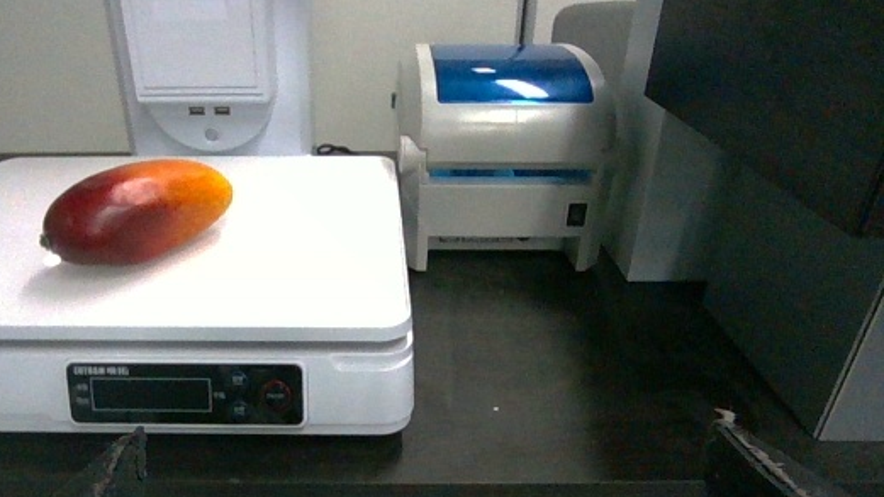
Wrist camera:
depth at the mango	40.0 centimetres
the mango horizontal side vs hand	left
